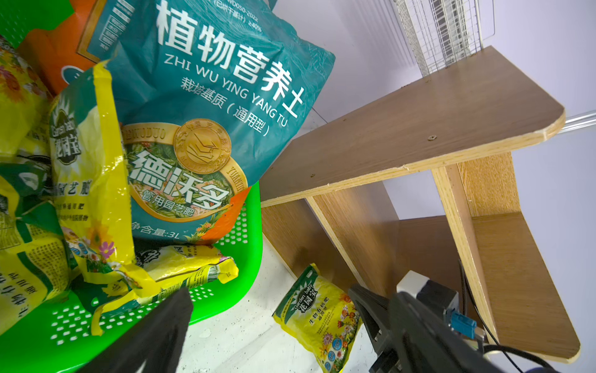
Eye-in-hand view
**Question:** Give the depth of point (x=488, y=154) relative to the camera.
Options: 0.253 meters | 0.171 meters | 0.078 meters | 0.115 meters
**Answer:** 0.171 meters

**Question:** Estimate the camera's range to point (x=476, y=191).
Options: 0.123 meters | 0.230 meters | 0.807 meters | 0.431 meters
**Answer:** 0.431 meters

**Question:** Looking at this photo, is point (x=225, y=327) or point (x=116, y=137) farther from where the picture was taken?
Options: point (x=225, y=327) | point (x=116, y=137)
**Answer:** point (x=225, y=327)

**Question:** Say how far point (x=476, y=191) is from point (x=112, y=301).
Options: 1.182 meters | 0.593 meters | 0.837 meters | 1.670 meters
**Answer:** 0.593 meters

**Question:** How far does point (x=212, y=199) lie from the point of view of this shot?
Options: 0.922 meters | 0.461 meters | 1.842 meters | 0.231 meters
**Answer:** 0.231 meters

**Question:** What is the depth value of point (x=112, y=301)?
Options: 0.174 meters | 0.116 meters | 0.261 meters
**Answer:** 0.174 meters

